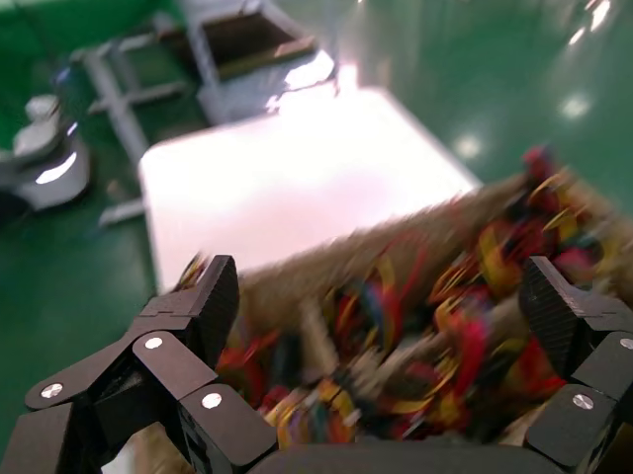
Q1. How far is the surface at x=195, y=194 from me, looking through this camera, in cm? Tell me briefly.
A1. Depth: 80.8 centimeters.

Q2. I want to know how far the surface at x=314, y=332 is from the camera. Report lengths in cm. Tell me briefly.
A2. That's 32.2 centimeters.

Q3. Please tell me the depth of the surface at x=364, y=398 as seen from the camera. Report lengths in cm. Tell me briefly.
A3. The surface at x=364, y=398 sits about 28.3 centimeters away.

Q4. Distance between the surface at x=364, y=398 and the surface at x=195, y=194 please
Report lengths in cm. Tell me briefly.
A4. ~61.1 centimeters

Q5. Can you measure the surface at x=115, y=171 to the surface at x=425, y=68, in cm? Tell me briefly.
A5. Roughly 162.8 centimeters in a straight line.

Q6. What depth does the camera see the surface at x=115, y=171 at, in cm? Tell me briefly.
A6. It's 199.4 centimeters away.

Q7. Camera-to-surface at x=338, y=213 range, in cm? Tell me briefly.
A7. The depth is 71.2 centimeters.

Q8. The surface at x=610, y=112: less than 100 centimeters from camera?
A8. no

